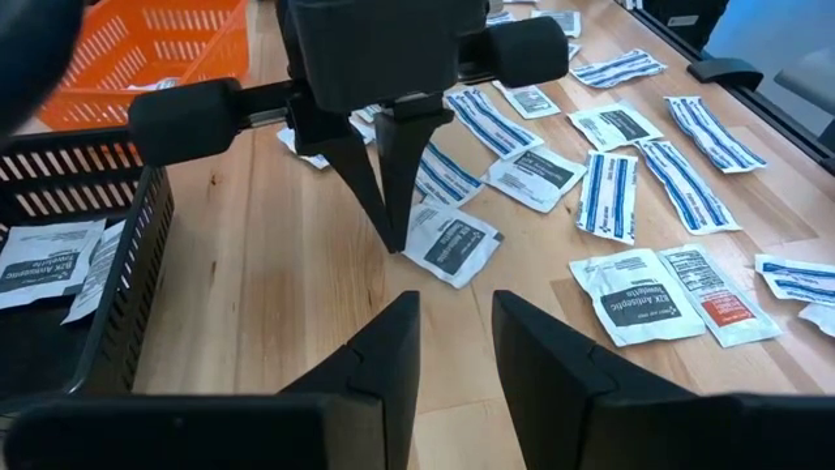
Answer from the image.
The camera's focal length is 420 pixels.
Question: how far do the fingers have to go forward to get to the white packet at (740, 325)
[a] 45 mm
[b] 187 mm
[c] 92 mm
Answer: [c]

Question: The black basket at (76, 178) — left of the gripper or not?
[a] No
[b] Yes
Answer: [b]

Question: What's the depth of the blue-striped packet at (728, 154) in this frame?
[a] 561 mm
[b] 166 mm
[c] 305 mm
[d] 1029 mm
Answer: [c]

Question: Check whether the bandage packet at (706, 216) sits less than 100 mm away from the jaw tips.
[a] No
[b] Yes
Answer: [a]

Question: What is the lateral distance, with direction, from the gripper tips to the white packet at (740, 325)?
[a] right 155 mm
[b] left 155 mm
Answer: [a]

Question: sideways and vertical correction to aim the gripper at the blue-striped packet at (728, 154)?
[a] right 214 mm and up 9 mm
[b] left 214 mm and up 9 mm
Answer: [a]

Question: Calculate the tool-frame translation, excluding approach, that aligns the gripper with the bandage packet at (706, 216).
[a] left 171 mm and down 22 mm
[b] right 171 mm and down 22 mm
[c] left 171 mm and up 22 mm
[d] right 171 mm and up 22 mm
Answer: [b]

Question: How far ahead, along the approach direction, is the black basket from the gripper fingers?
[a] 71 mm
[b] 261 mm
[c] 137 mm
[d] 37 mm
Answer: [c]

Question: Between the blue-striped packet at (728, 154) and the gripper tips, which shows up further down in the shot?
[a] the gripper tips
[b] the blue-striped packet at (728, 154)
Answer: [a]

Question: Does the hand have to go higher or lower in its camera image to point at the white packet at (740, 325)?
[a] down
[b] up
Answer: [a]

